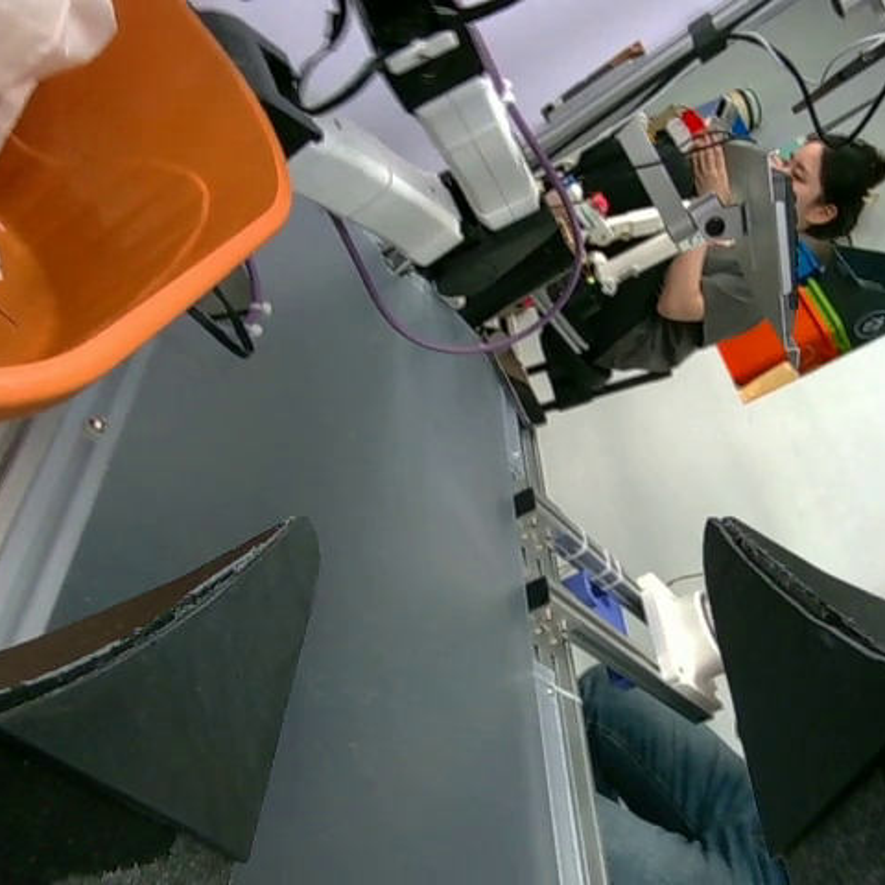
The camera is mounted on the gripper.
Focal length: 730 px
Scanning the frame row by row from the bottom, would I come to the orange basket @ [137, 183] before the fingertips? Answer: No.
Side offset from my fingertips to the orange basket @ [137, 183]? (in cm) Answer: 18.9 cm to the left.
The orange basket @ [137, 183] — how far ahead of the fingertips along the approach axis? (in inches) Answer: Approx. 9.1 in.
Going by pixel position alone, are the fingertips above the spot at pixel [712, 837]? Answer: Yes.
